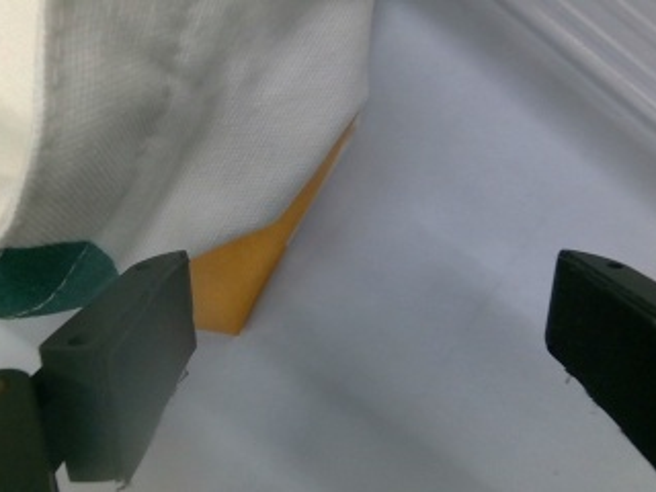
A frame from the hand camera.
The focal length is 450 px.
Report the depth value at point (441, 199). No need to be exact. That's 16 cm.
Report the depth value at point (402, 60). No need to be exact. That's 15 cm.
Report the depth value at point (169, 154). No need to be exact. That's 9 cm.
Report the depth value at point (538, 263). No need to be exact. That's 15 cm.
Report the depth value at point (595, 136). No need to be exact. That's 15 cm.
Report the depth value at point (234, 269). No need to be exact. That's 15 cm.
